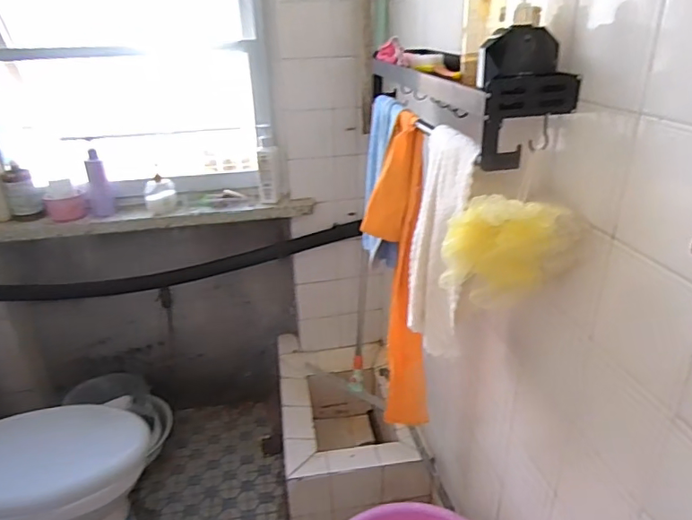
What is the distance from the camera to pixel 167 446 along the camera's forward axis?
2.16 m

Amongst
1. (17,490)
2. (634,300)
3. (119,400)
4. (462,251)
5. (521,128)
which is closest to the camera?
(634,300)

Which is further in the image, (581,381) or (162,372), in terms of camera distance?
(162,372)

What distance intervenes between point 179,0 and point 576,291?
7.949ft

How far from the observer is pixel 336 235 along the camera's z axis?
1848 mm

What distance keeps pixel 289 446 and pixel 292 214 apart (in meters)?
0.75

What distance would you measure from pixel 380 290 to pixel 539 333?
91.2cm

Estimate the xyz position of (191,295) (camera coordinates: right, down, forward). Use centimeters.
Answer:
(-63.9, 14.6, 209.3)

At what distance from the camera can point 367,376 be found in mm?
1825

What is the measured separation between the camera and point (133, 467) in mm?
1543

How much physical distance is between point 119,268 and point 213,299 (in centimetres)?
41.9

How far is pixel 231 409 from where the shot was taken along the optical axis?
230.3cm

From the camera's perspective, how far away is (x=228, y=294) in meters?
2.01

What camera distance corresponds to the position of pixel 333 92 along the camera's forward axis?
5.327 ft

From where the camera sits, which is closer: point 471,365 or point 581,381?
point 581,381

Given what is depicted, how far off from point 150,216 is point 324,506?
1083mm

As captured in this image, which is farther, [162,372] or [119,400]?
[162,372]

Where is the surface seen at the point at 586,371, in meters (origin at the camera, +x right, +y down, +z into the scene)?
(0.345, 0.160, 0.725)

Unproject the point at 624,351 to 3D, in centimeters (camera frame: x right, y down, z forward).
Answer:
(35.6, 11.6, 64.7)

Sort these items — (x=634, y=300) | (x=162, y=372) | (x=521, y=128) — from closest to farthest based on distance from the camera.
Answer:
(x=634, y=300), (x=521, y=128), (x=162, y=372)

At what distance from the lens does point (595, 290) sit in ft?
2.25

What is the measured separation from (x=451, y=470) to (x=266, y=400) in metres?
1.11

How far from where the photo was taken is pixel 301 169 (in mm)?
1738
